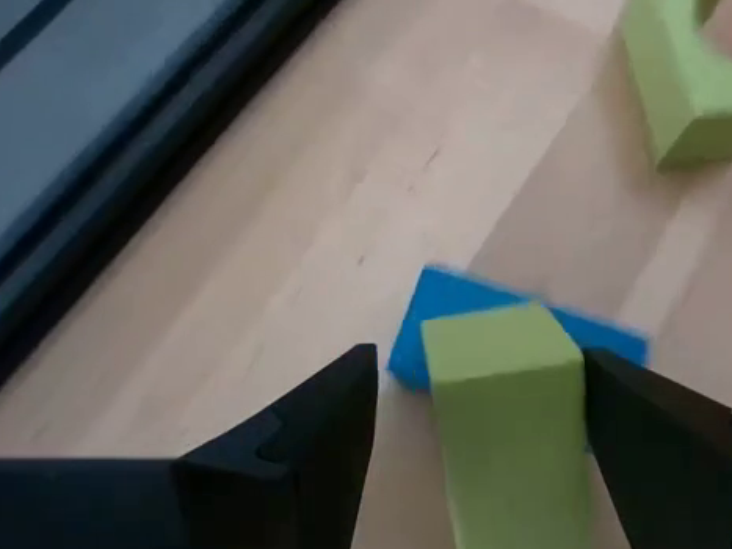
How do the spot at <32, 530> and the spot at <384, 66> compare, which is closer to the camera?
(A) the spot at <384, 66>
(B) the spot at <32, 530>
B
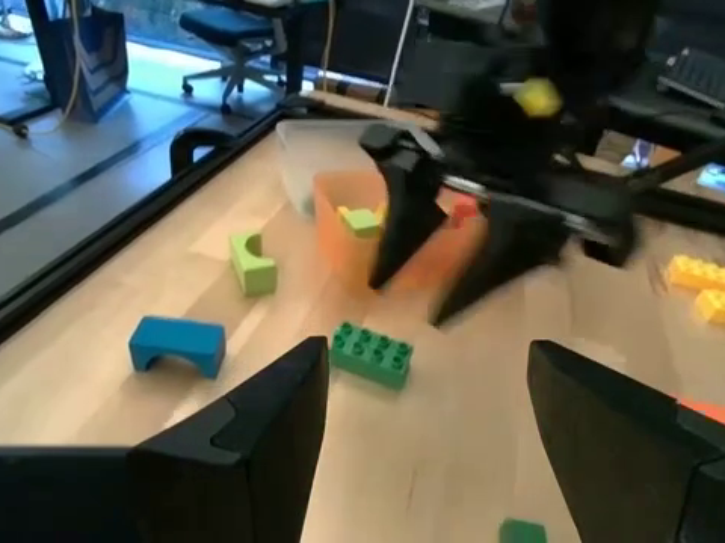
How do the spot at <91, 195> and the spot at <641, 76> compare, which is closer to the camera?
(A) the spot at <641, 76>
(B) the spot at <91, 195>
A
